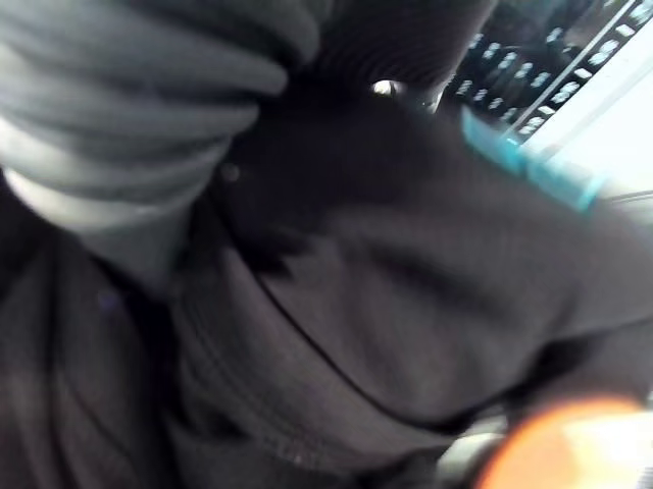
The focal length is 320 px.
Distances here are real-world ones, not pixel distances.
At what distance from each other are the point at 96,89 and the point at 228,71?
2.8 cm

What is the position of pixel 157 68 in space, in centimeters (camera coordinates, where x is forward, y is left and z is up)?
(6.8, 3.2, 4.0)

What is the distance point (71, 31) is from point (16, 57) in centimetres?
1.0

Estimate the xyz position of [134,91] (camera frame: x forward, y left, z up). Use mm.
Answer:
(70, 38, 36)

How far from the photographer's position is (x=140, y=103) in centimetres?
7.2

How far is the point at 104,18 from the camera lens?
0.249 ft

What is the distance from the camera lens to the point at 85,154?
0.255 feet

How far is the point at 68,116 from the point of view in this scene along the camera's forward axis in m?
0.070

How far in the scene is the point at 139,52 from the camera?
2.81 inches

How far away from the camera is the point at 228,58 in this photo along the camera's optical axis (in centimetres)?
7.1

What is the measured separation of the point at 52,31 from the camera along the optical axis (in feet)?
0.165

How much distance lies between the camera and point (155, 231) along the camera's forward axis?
0.245 ft

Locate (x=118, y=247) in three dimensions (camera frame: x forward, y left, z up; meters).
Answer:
(0.075, 0.045, 0.003)

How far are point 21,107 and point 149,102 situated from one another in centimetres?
2.3

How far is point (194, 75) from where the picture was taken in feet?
0.234
